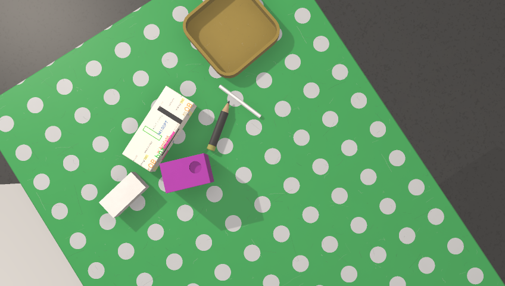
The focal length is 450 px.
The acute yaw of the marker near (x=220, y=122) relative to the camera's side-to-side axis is 70 degrees.
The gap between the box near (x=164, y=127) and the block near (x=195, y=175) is 0.4 in.
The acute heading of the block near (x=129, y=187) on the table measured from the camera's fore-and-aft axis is 44 degrees.
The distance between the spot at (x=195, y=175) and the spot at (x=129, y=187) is 4.6 in.
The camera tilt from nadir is 3 degrees.
